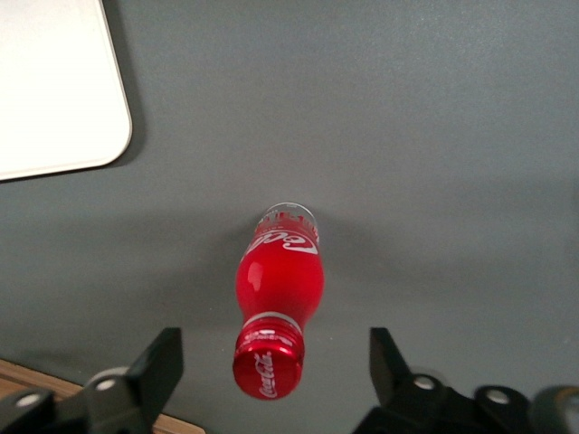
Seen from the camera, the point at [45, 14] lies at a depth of 0.262 metres.
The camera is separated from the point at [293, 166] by 0.292 metres.
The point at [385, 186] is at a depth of 0.296 metres.
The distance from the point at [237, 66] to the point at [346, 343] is 0.265 metres.
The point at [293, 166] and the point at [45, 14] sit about 0.221 metres from each other.
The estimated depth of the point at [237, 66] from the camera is 0.273 metres.
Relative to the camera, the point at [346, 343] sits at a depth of 0.334 metres.
